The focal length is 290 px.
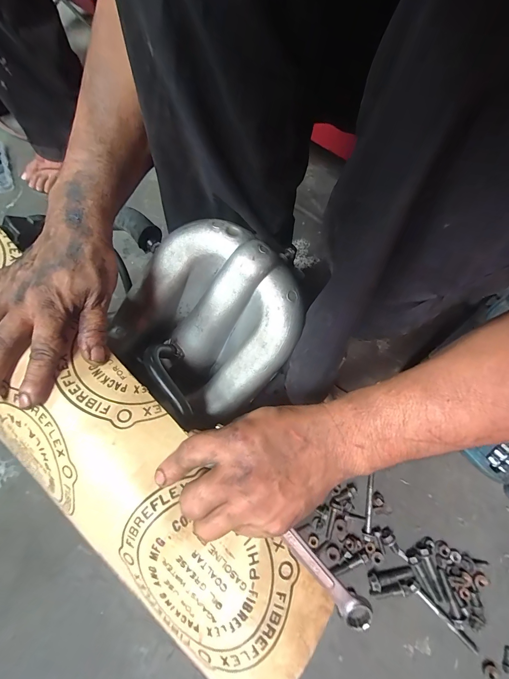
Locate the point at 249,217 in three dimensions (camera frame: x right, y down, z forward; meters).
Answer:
(-0.005, -0.139, 0.333)

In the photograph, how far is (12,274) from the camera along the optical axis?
25.1cm

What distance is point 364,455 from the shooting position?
0.211m

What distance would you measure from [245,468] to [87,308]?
191 mm

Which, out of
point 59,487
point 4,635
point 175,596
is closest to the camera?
point 175,596

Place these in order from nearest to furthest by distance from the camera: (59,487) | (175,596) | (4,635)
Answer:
(175,596) → (59,487) → (4,635)

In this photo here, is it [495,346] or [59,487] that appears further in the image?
[59,487]

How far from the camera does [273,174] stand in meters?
0.279

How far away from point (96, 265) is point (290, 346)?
20.3 centimetres

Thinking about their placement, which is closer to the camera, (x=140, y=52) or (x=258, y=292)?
(x=140, y=52)

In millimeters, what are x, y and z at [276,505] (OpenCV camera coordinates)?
(15, 111, 196)

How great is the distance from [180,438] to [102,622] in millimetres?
326

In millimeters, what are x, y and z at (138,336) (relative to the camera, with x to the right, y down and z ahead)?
(-149, -4, 375)

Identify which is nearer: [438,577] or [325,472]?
[325,472]

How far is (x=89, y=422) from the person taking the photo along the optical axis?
0.243 m

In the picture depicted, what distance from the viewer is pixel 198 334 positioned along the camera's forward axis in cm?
36.3

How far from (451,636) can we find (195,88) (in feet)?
2.085

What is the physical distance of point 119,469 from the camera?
0.773ft

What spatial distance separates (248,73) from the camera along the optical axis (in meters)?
0.203

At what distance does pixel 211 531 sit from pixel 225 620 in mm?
76

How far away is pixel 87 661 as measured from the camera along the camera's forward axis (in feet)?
1.175

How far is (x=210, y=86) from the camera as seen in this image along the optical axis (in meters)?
0.210

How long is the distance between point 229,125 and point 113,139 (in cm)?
10.7
